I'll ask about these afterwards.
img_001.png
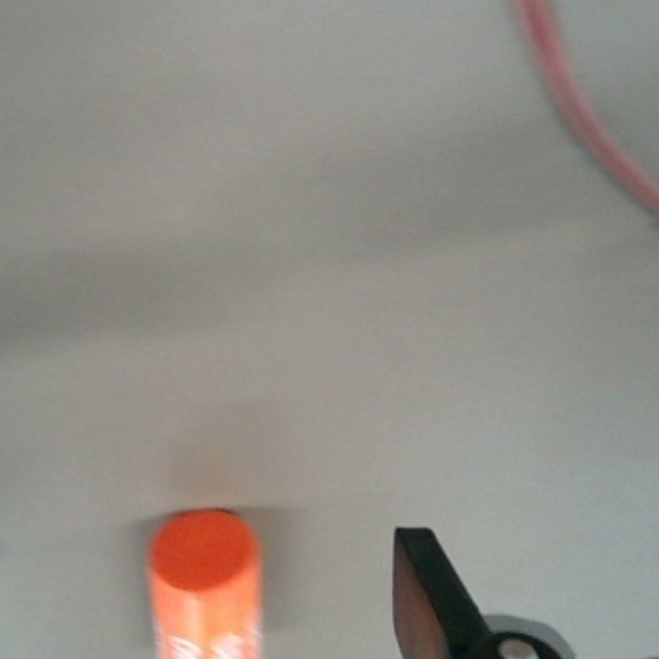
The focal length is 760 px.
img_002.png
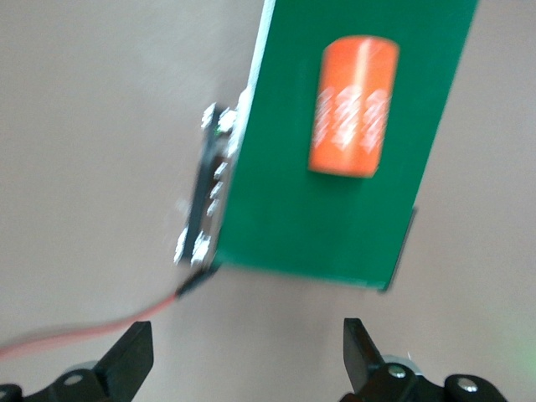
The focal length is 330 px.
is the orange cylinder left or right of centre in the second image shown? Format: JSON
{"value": "right"}
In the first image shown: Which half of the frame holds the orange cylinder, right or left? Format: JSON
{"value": "left"}
